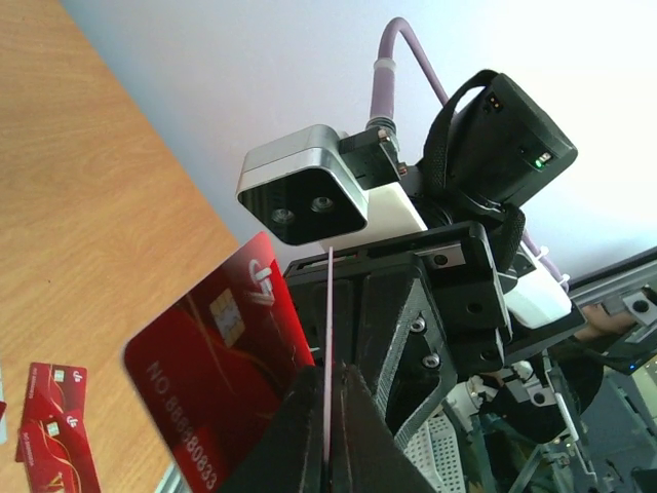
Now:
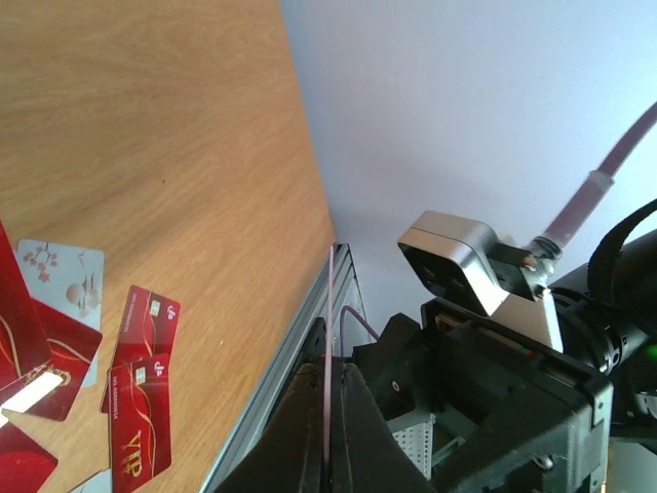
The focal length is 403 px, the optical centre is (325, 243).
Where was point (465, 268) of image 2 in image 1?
moved
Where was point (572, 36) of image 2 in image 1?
[371, 58]
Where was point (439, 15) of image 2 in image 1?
[269, 82]
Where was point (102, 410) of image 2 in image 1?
[17, 460]
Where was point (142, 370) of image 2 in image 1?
[53, 424]
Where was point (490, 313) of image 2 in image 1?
moved
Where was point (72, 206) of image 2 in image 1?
out of view
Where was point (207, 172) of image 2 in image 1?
[95, 264]
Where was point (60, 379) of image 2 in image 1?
out of view
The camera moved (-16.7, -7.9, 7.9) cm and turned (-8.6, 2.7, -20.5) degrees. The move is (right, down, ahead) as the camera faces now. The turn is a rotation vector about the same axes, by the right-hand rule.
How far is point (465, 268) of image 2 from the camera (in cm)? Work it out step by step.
Match in image 1: it moved, so can't triangulate
Depth ≈ 16.1 cm
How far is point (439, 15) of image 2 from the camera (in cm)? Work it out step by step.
Match in image 1: (269, 82)
Lens distortion: small
With the camera's turn undone = (269, 82) rotated by (8.6, -2.7, 20.5) degrees = (321, -7)
Shift in x = 321 - 439 = -118 px
Pixels from centre = 321 - 325 = -4 px
Depth = (focal length × move right - pixels from centre × move ahead) / shift = (403 × (-16.7) - (-4) × 7.9) / (-118) = (-6730.1 - (-31.6)) / (-118) = -6698.5 / (-118) = 56.8 cm
